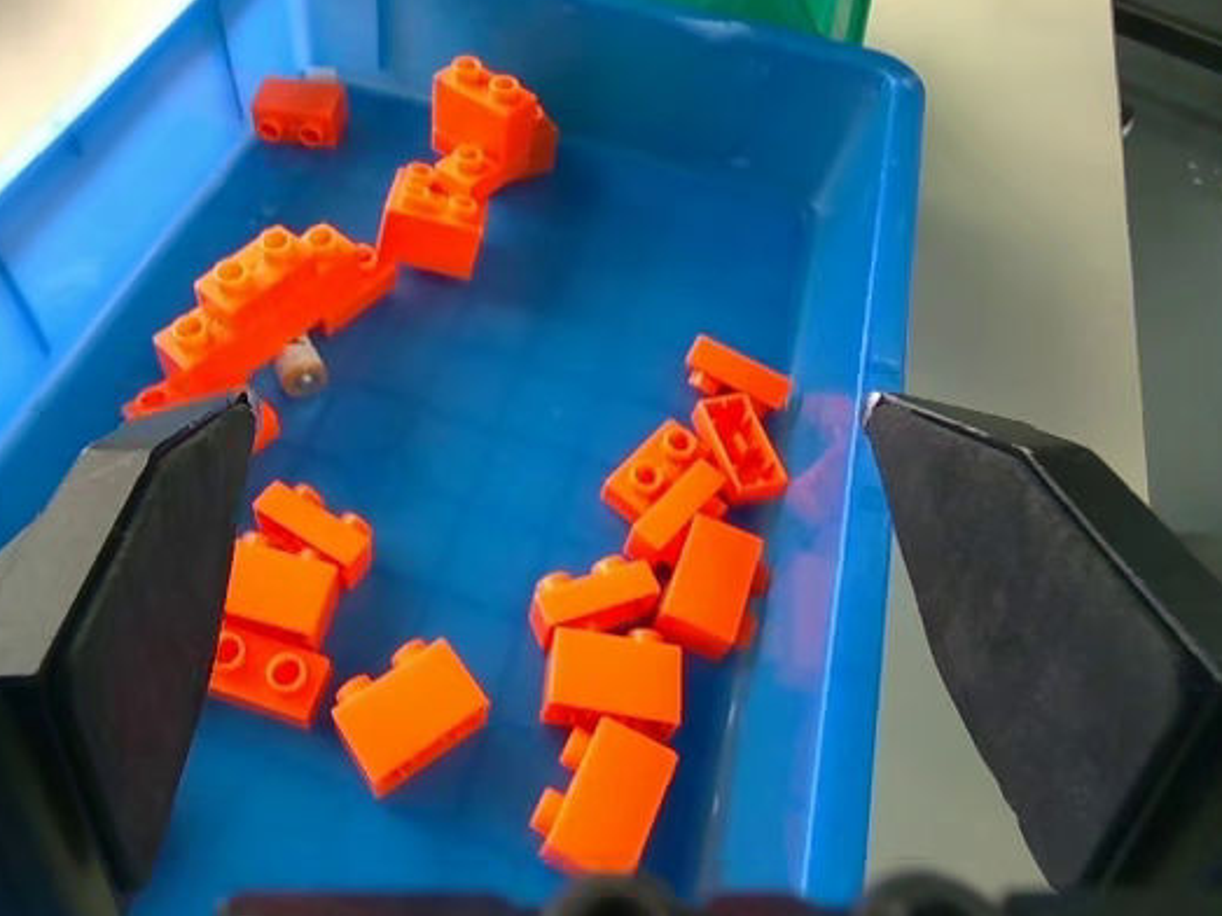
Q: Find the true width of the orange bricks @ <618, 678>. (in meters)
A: About 0.017 m.
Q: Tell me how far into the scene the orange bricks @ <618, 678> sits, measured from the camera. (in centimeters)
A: Roughly 20.1 cm from the viewpoint.
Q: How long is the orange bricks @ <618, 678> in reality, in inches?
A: Approximately 1.2 in.
